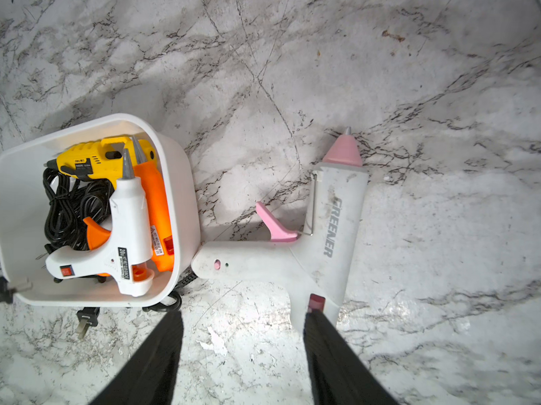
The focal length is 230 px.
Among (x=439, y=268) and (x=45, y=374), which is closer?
(x=439, y=268)

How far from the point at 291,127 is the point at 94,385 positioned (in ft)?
1.360

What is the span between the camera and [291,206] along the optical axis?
0.750ft

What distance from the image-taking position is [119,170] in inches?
8.39

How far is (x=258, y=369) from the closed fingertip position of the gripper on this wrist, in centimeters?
19.5

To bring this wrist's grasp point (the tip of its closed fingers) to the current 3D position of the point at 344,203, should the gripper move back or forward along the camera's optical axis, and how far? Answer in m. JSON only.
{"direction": "forward", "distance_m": 0.084}

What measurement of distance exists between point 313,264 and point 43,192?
35.7 centimetres

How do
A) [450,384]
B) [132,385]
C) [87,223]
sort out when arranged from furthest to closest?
[450,384] > [87,223] > [132,385]

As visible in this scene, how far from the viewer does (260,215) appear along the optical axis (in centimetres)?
21.6

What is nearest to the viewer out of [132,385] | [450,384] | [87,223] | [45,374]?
[132,385]

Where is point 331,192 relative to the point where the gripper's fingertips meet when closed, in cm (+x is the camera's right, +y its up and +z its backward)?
(5.6, 5.6, -8.5)

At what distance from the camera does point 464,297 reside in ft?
0.689

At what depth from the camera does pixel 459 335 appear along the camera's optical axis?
0.213 meters

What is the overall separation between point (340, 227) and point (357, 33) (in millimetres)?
159

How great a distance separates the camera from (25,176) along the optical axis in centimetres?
24.7

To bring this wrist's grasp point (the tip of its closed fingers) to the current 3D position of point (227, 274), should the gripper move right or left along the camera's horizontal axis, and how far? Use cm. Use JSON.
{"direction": "left", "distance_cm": 3.1}

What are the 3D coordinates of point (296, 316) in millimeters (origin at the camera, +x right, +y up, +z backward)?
(21, -92, -203)

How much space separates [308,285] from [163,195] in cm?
14.8

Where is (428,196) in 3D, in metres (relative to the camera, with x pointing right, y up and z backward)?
(0.130, 0.005, -0.208)

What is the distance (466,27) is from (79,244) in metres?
0.403

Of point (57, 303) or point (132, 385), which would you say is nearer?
point (132, 385)

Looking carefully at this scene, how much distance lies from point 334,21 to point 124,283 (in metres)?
0.290

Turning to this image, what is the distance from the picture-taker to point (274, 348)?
245 mm

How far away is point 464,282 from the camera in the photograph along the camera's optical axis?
0.209 metres

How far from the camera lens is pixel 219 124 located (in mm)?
235

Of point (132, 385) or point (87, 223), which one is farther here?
point (87, 223)

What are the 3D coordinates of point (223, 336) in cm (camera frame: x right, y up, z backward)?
(-5.5, -14.1, -25.5)
